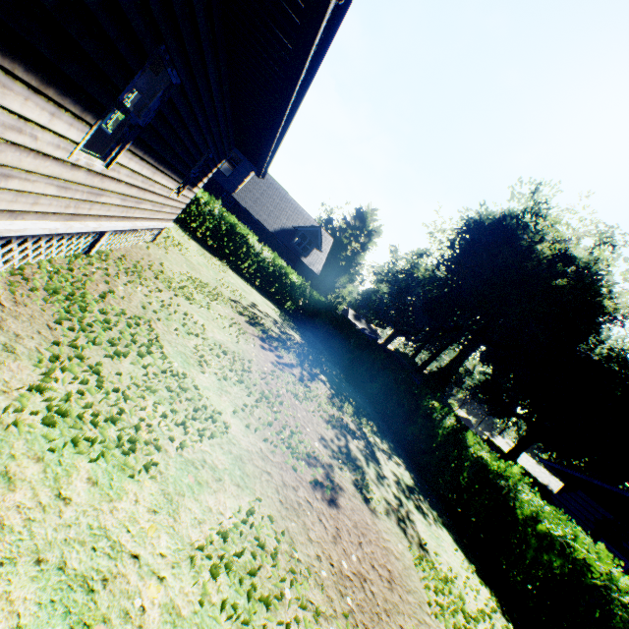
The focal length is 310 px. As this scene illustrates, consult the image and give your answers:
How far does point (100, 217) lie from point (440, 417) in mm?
12441

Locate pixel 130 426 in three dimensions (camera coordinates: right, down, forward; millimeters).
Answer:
(-2059, 1246, 3514)

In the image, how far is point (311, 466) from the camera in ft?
19.1

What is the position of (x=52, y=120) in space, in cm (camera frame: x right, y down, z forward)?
(-233, -173, 280)

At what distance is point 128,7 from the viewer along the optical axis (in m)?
2.60

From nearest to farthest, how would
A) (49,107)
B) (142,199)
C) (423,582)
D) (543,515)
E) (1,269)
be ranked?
(49,107)
(1,269)
(423,582)
(142,199)
(543,515)

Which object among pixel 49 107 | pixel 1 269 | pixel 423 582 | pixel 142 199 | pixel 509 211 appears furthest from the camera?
pixel 509 211

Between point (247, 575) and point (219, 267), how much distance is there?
14.0 m

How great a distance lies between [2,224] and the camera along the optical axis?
3178 mm

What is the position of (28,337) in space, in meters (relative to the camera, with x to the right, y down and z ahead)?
(-3.15, 0.26, 3.47)

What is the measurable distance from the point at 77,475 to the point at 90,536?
52 centimetres

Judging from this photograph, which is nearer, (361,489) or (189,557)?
(189,557)

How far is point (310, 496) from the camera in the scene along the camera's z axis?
4.90 metres

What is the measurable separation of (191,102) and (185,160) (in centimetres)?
220

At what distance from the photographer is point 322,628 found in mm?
3271

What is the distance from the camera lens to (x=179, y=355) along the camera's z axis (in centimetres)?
573

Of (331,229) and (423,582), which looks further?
(331,229)

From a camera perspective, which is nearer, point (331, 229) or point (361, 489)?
point (361, 489)

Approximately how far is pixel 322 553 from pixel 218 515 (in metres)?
1.64

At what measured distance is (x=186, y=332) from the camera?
6.64 metres

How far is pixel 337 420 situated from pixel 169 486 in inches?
243

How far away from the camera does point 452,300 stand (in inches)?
1924

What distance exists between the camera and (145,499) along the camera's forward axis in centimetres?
297
